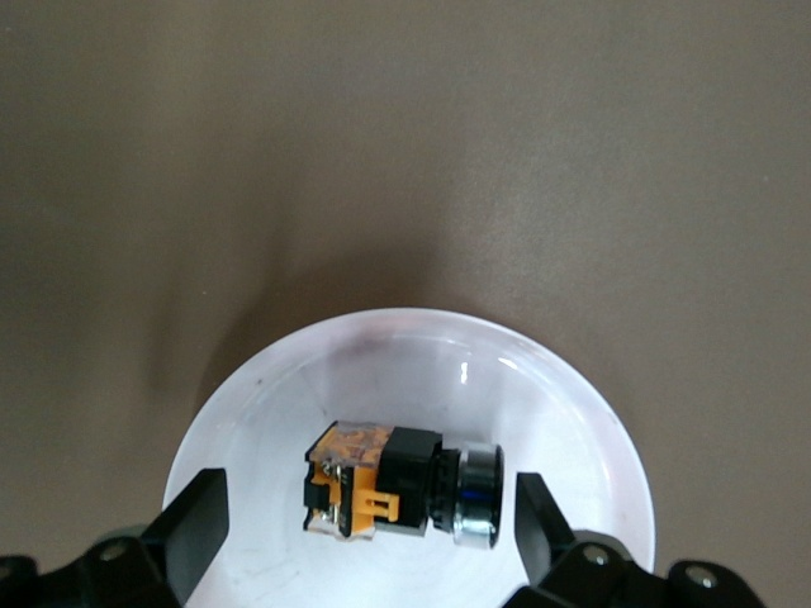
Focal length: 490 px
lateral gap from the fingertips to the plate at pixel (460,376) (m) = right by 0.03
forward distance from fingertips along the gripper's pointing direction to the plate (m) = 0.03
Aim at the plate image vertical direction = up
